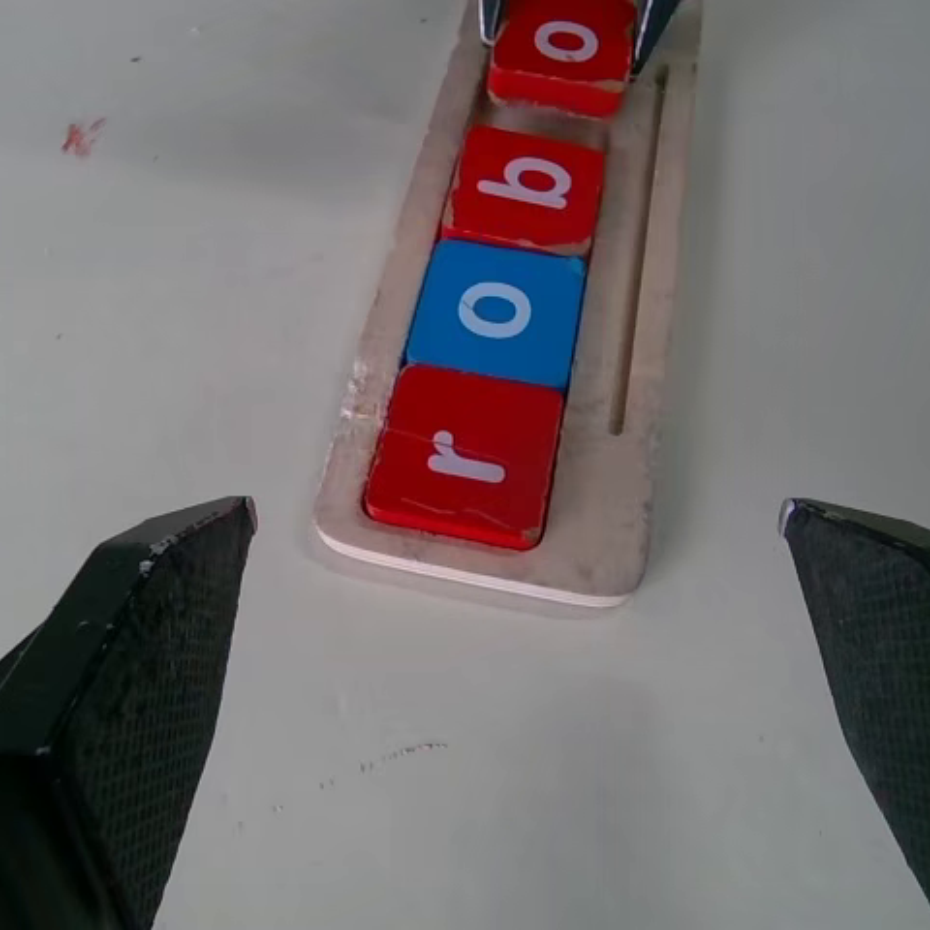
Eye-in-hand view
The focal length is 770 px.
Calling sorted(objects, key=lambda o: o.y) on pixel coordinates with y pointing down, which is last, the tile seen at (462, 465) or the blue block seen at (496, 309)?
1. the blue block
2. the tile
2
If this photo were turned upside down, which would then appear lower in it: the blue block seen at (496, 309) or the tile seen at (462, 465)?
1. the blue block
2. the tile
1
